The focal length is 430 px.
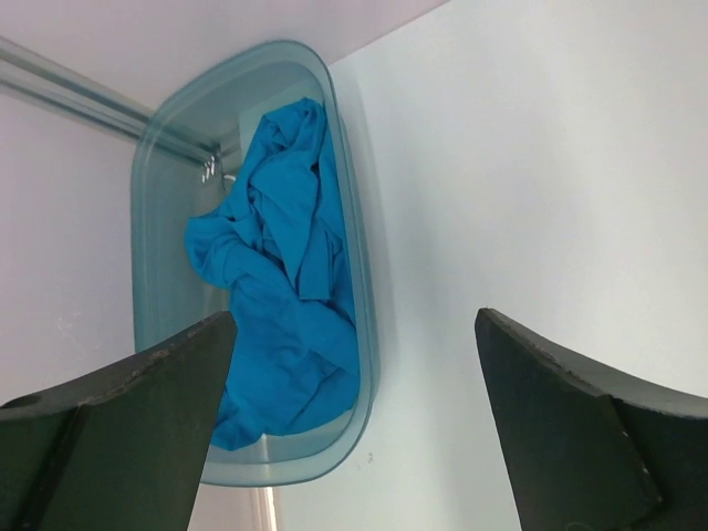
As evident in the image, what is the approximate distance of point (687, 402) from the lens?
71 mm

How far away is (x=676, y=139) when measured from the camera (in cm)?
28.7

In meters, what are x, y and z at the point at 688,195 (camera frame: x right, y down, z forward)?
(0.217, -0.048, 0.280)

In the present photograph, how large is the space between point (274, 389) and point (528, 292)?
0.224 metres

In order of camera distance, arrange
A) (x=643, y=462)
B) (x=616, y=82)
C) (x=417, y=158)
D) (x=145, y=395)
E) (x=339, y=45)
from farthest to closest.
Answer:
(x=339, y=45)
(x=417, y=158)
(x=616, y=82)
(x=145, y=395)
(x=643, y=462)

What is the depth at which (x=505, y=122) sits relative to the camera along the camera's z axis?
34.6cm

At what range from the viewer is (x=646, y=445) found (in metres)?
0.062

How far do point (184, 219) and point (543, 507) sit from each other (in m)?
0.461

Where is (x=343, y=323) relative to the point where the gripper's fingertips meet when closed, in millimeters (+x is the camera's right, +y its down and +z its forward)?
(-10, 27, 204)

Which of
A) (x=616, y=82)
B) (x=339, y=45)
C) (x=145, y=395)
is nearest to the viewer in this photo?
(x=145, y=395)

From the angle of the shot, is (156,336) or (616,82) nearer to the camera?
(616,82)

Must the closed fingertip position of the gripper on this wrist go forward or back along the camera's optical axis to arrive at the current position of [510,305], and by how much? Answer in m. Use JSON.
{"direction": "forward", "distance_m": 0.178}

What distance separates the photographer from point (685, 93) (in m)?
0.288

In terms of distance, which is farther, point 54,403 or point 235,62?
point 235,62

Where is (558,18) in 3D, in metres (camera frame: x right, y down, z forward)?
(0.156, -0.196, 0.334)

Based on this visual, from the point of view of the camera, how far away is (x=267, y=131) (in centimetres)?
44.0

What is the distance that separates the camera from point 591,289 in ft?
0.990

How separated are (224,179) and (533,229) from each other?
342mm

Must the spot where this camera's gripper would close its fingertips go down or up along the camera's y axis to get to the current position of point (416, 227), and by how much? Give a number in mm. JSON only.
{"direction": "up", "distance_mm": 53}

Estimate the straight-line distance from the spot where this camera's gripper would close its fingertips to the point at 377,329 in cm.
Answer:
23.2

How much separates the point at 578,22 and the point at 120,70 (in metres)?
0.398

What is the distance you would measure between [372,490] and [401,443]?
5.0cm

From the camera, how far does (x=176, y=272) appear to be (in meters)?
0.458

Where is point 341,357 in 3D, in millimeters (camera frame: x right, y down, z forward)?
(-13, 72, 350)

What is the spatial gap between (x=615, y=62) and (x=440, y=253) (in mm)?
188

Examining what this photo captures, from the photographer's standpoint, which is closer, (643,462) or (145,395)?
(643,462)

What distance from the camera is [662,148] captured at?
29.0cm
